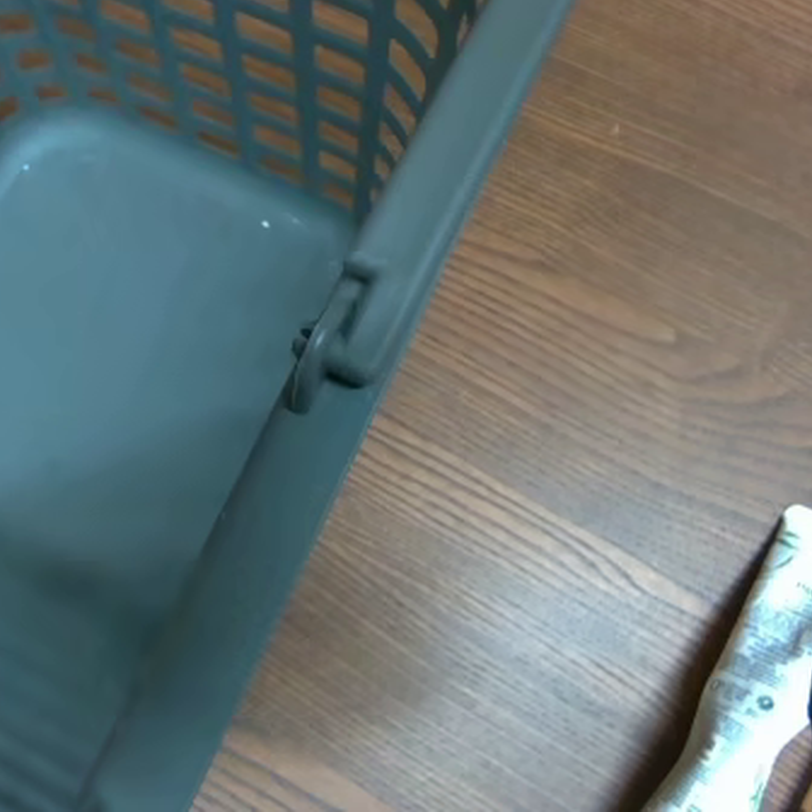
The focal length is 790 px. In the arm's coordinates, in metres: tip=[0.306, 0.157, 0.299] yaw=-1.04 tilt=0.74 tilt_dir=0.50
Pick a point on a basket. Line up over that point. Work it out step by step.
Basket: pixel (44, 184)
Where the gripper would land: (371, 623)
Offset right in the picture ~ -0.180 m
Offset up in the picture ~ 0.224 m
Picture right, in the arm's axes = (cos(yaw), sin(yaw)) = (cos(-1.04), sin(-1.04)) = (0.506, -0.862)
Picture up, in the arm's axes = (-sin(yaw), cos(yaw)) = (0.862, 0.506)
Move = offset right * picture right + offset up * picture up = -0.180 * (0.506, -0.862) + 0.224 * (0.862, 0.506) = (0.102, 0.269) m
Target = tip + move = (0.306, 0.157) + (0.102, 0.269) = (0.408, 0.426) m
Length of the move = sqrt(0.102**2 + 0.269**2) = 0.288 m
Lined up to begin with (within 0.02 m)? 0.288 >= 0.02, so no
